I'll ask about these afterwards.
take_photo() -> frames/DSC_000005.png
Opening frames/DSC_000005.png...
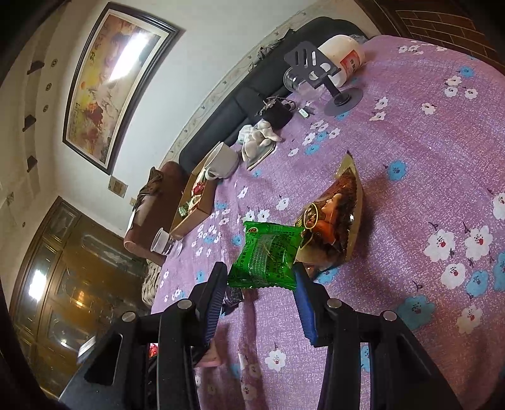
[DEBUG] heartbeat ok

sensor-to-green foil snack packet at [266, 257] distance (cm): 12.7
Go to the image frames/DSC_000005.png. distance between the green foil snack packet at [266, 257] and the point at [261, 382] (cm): 13.6
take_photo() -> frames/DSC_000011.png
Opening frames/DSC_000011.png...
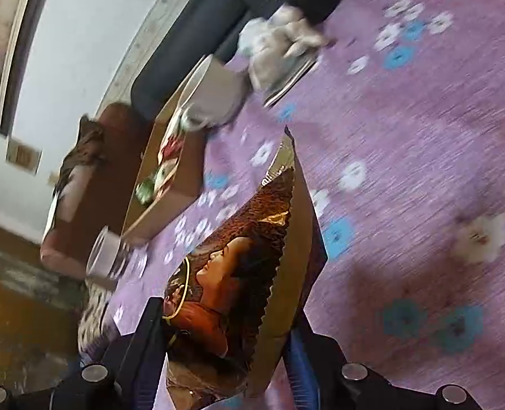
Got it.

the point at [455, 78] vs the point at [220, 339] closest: point at [220, 339]
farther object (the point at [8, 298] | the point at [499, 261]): point at [8, 298]
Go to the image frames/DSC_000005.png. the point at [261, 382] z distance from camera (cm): 13.9
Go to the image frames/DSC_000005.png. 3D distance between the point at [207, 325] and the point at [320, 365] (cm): 11.5
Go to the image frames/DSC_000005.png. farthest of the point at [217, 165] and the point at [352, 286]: point at [217, 165]
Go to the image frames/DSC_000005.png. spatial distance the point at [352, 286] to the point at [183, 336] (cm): 13.2
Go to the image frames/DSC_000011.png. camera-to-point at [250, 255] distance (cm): 10.5
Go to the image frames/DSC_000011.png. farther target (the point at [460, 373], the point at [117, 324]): point at [117, 324]
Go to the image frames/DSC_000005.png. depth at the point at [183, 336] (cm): 5.4
